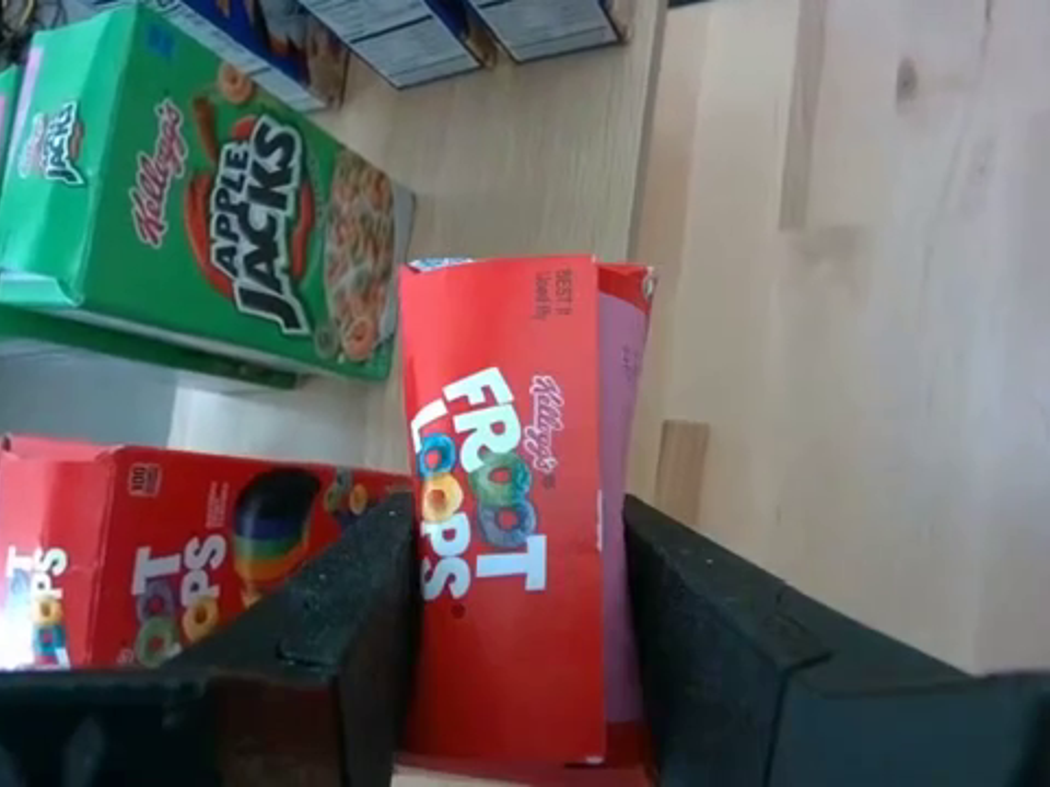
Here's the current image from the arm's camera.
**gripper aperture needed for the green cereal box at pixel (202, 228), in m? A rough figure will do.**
Close to 0.07 meters.

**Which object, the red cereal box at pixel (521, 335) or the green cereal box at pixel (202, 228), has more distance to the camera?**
The green cereal box lies farther out.

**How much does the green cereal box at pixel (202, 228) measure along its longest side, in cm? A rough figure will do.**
That's around 13 centimeters.

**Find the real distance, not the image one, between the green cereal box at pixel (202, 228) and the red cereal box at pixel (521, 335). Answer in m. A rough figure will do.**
Approximately 0.13 meters.

